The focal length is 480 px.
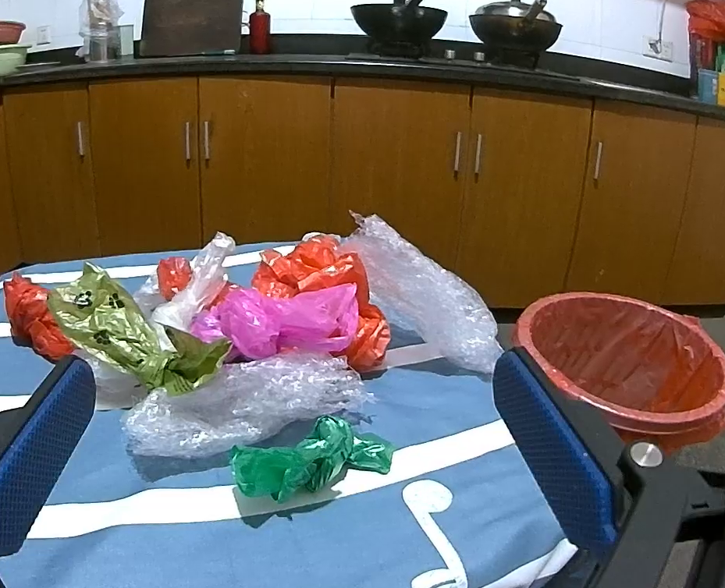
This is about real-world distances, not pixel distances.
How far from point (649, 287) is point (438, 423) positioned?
4.704 feet

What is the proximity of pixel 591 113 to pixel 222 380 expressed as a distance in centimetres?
129.9

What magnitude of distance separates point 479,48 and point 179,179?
3.858 feet

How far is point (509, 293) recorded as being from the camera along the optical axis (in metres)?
1.476

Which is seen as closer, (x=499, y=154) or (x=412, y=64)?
(x=412, y=64)

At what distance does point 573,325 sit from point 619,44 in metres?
1.624

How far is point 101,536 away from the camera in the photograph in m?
0.241

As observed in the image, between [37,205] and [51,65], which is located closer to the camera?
[37,205]

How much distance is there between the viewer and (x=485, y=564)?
26.3 cm

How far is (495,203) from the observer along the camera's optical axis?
1.340 m

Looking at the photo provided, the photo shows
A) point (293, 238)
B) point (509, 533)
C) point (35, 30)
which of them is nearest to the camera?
point (509, 533)

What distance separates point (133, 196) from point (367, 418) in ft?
4.131

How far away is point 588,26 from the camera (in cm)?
156.7

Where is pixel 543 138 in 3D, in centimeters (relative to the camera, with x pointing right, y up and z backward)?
(52.5, 41.9, -124.9)

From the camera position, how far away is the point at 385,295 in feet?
1.442

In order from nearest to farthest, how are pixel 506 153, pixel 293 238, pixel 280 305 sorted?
pixel 280 305 < pixel 506 153 < pixel 293 238

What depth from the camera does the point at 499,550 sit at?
0.273m

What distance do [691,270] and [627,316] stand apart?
116.5cm

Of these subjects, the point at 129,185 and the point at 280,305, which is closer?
the point at 280,305

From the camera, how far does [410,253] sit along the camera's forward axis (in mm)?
405

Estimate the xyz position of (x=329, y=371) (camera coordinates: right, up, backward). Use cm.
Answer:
(-2.3, -5.7, -34.9)

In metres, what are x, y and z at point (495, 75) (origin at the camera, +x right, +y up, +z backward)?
(0.375, 0.571, -1.170)

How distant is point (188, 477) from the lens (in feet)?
1.001
